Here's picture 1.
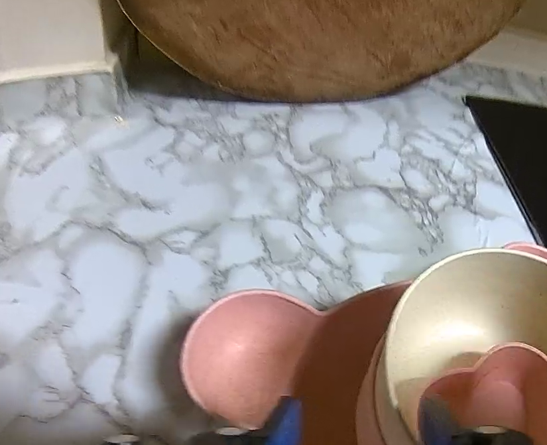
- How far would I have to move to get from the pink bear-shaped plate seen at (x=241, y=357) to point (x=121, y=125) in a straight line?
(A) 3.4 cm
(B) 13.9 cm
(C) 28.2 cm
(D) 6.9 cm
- (C)
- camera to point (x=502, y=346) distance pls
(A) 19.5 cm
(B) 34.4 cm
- (A)
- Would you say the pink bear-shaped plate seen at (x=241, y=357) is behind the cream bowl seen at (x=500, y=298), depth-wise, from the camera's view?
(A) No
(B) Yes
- (B)
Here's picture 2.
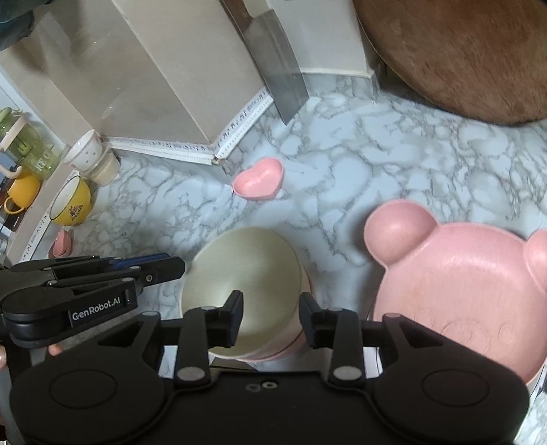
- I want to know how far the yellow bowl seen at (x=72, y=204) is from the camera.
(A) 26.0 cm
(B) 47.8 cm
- (B)
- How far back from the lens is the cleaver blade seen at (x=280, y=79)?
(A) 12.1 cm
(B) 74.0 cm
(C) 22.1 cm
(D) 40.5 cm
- (D)
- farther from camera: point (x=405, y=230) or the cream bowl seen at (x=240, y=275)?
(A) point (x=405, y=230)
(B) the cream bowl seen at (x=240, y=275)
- (A)
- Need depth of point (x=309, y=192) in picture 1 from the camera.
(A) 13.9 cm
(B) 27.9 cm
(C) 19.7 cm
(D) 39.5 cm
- (D)
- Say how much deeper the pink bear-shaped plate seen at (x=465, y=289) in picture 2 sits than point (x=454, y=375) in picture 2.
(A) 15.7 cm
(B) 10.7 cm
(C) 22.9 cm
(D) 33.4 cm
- (A)
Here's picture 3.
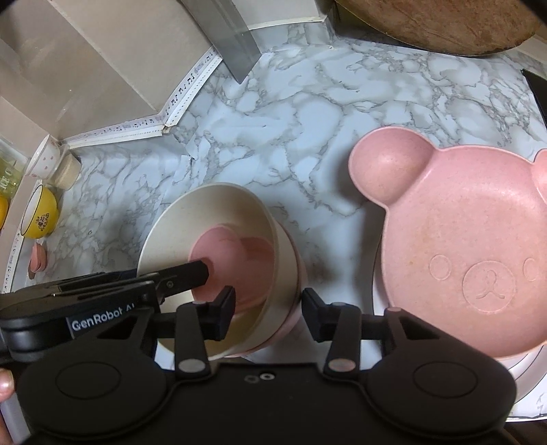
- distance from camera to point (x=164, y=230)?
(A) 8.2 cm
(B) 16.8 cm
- (B)
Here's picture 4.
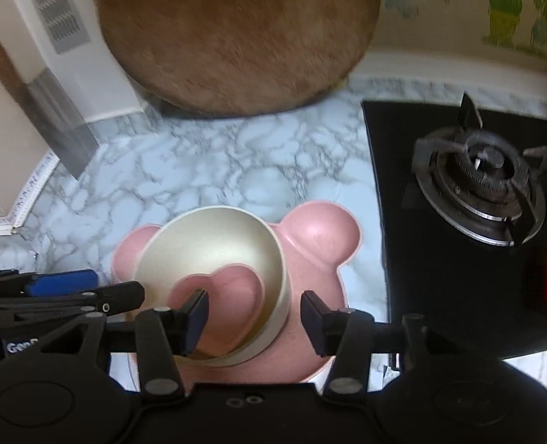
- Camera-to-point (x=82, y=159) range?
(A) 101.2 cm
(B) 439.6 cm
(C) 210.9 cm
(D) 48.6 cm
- (D)
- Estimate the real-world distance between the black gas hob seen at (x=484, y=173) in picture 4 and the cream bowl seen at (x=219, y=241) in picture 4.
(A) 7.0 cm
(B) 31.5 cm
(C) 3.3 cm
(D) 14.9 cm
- (B)
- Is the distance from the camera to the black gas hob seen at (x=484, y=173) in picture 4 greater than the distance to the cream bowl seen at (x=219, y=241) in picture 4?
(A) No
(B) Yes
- (B)
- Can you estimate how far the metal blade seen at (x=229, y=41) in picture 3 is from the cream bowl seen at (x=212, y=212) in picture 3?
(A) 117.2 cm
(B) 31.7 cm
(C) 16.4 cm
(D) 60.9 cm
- (B)
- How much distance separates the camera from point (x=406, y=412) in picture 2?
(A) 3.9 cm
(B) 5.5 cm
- (A)
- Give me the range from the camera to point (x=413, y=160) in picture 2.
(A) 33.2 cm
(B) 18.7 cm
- (A)
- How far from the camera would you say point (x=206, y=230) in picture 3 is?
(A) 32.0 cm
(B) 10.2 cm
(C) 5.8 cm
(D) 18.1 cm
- (D)
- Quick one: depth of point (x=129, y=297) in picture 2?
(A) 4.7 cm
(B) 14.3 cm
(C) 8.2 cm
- (B)
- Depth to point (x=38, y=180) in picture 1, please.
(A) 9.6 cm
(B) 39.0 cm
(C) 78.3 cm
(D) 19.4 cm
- (B)
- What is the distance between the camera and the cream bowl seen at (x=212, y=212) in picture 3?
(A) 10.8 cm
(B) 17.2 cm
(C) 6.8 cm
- (B)
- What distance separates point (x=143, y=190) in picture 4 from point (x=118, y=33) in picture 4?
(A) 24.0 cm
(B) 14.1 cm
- (A)
